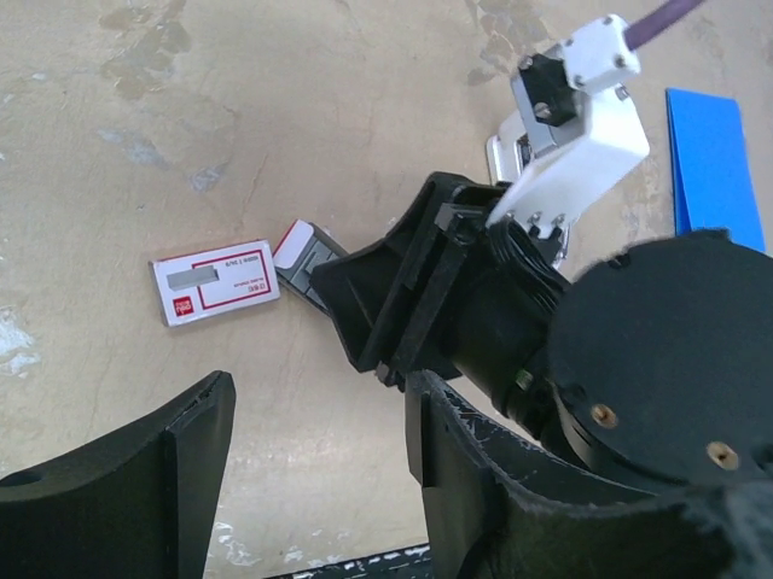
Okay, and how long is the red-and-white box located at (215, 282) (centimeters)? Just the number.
6.6
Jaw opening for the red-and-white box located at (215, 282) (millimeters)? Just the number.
35
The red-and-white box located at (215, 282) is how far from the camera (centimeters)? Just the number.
29.7
